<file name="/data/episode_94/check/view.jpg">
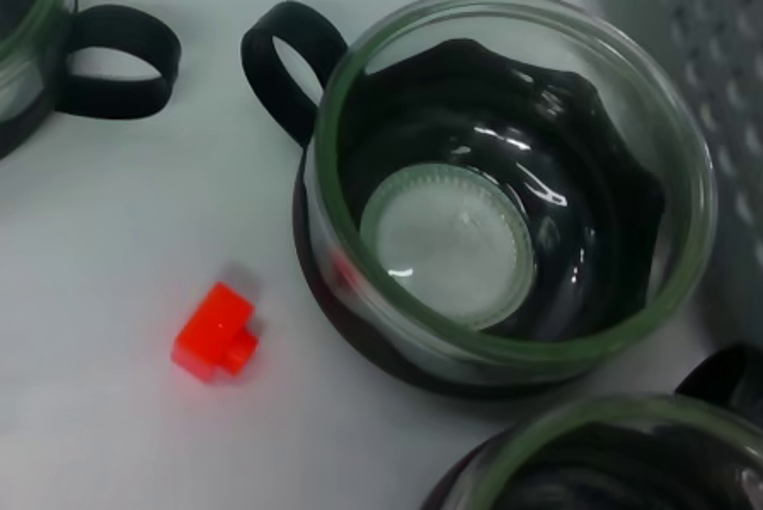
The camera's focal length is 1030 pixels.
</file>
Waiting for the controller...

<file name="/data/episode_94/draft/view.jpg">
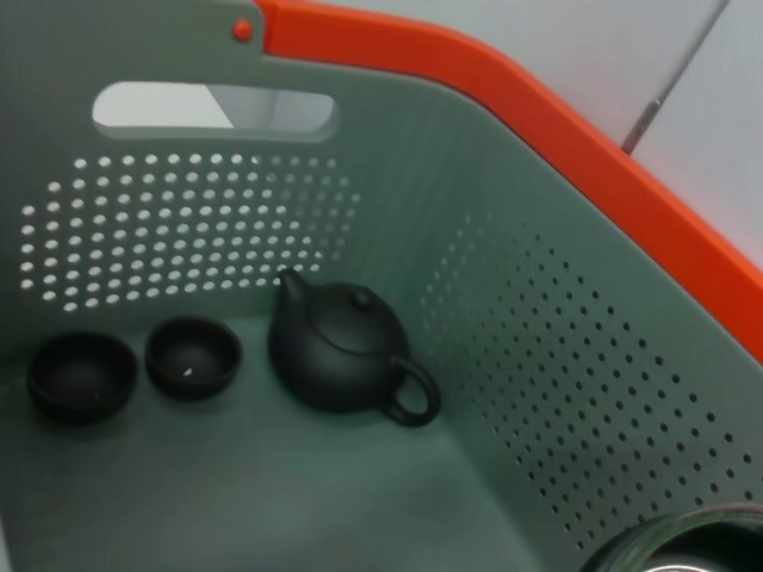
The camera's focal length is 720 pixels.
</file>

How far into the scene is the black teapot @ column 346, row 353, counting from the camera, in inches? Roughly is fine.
15
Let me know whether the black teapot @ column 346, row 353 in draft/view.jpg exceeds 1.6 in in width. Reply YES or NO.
YES
